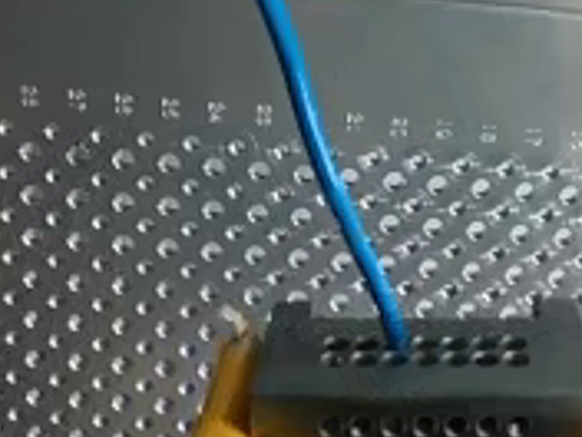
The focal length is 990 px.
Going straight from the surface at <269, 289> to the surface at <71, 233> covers 9 centimetres.
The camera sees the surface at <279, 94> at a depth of 44 centimetres.
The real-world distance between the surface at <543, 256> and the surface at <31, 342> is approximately 24 centimetres.
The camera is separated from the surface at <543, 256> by 45 centimetres.
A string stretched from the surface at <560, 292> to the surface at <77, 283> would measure 22 centimetres.
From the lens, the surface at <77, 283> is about 48 centimetres away.
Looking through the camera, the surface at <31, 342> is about 48 centimetres away.
